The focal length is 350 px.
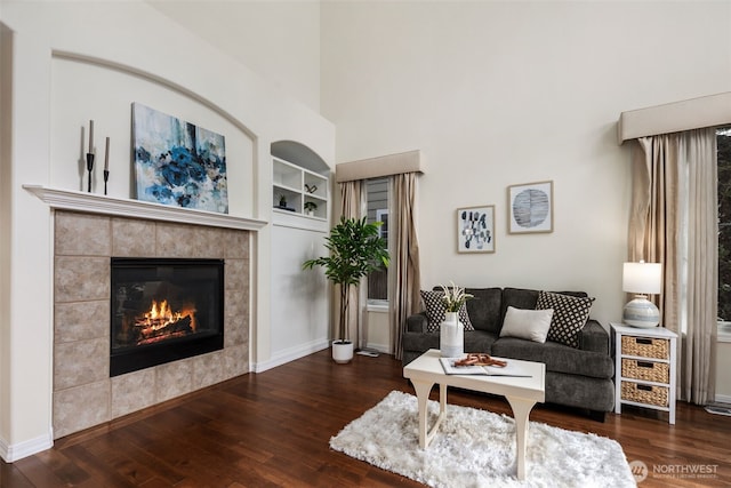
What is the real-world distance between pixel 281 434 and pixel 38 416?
1558 millimetres

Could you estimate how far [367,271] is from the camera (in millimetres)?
4457

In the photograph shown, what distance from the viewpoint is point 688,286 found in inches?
123

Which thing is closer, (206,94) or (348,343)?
(206,94)

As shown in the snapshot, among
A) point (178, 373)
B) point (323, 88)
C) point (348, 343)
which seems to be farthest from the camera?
point (323, 88)

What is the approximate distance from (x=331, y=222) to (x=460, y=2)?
3.24 meters

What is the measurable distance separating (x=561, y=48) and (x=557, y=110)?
66 cm

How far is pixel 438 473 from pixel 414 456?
0.67 ft

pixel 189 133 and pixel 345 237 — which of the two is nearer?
pixel 189 133

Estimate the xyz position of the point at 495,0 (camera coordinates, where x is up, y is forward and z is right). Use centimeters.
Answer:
(286, 414, 152)

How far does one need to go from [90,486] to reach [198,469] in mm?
533

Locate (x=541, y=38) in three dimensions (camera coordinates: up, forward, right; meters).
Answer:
(2.27, 3.89, 1.95)

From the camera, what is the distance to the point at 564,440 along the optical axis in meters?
2.35

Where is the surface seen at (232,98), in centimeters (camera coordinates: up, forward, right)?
(151, 367, -138)

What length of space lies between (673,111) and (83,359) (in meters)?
5.13

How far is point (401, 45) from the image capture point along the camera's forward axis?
4.76 meters

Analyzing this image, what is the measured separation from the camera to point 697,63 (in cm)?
320

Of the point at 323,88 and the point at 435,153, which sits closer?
the point at 435,153

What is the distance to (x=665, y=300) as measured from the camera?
10.3 ft

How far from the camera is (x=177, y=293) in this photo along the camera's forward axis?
3.20 meters

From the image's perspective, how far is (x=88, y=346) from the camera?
256 cm

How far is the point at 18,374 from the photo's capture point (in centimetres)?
220

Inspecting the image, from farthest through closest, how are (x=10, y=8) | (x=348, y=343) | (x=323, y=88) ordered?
(x=323, y=88) > (x=348, y=343) > (x=10, y=8)
